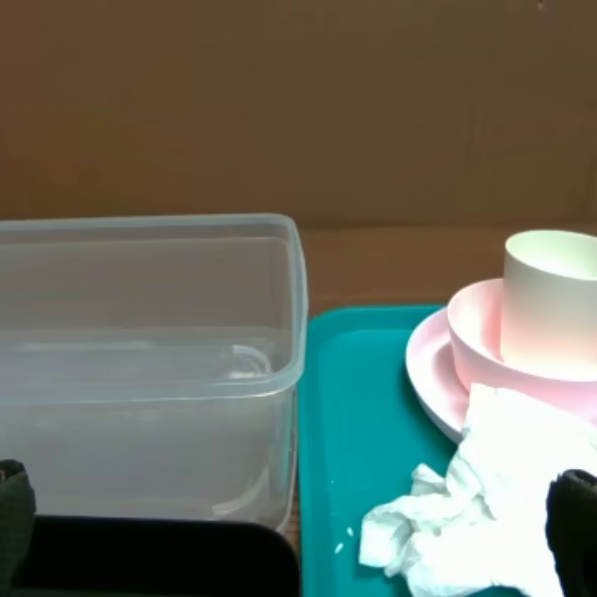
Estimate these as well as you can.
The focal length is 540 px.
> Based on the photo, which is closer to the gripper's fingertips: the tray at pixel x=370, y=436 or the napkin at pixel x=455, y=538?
napkin
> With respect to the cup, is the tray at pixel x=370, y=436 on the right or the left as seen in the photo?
left
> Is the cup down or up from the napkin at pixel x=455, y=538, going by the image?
up
